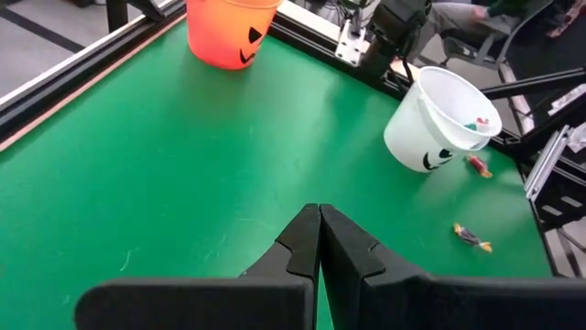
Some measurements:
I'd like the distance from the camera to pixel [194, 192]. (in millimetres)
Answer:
approx. 333 millimeters
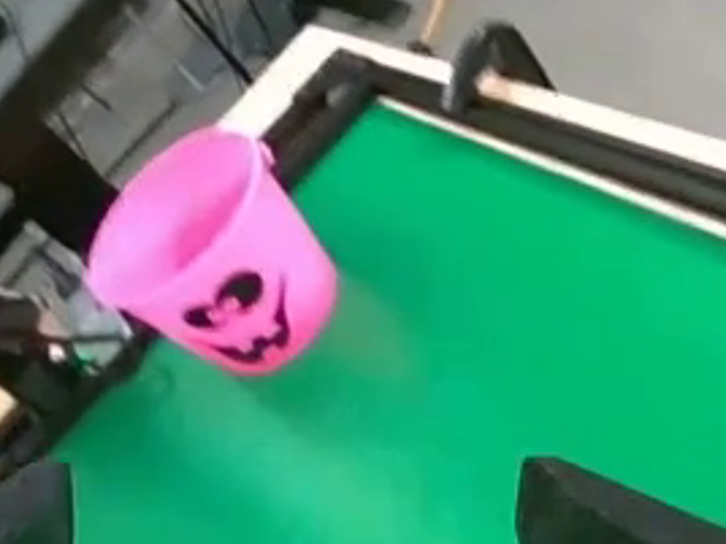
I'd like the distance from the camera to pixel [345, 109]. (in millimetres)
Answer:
approx. 752 millimeters
